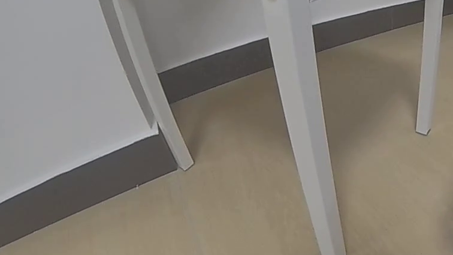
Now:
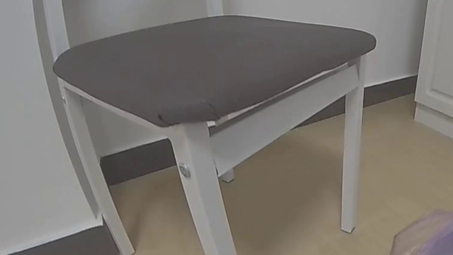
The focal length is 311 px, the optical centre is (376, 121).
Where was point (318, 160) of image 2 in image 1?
[384, 69]
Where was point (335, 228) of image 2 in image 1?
[410, 130]
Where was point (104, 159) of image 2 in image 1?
[159, 72]
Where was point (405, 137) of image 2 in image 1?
out of view
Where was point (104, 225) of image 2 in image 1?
[160, 135]
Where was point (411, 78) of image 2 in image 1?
out of view
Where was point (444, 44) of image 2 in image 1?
out of view
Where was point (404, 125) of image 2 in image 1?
out of view
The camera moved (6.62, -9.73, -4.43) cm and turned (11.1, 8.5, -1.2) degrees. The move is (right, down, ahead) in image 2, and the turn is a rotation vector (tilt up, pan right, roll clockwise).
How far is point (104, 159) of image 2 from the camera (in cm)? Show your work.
Match in image 1: (159, 72)
Lens distortion: too large to triangulate
Depth by eye ≈ 65.3 cm
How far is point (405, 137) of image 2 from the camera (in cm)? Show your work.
Match in image 1: out of view, so can't triangulate
Depth by eye ≈ 111.1 cm
